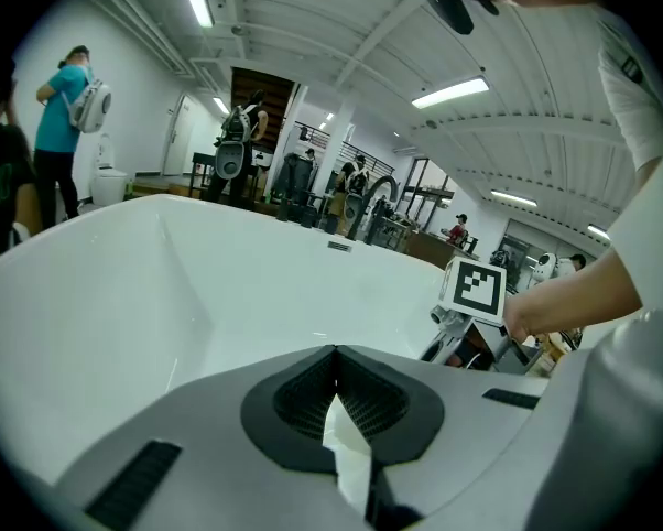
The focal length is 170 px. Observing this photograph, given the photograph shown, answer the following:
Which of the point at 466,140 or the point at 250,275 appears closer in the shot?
the point at 250,275

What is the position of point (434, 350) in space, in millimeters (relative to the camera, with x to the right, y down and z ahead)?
(143, 119, 195)

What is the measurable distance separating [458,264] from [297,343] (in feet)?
2.166

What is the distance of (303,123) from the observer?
5.868 m

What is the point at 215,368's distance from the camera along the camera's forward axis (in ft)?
1.377

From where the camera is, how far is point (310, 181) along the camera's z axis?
3.079 metres

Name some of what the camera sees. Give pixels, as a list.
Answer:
- white scrap [348, 458]

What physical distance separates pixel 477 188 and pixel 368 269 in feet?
17.610

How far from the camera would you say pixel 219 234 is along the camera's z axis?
1.631 feet

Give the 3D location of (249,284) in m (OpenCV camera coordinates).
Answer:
(-0.305, 0.072, 0.579)

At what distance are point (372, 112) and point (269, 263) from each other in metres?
3.564

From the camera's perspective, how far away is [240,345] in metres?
0.539

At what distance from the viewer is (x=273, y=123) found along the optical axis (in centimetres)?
267.6

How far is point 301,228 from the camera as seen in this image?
0.595 m

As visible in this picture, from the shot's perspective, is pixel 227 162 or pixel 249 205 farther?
pixel 249 205

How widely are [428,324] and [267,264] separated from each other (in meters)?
0.883

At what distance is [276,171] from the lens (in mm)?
2741
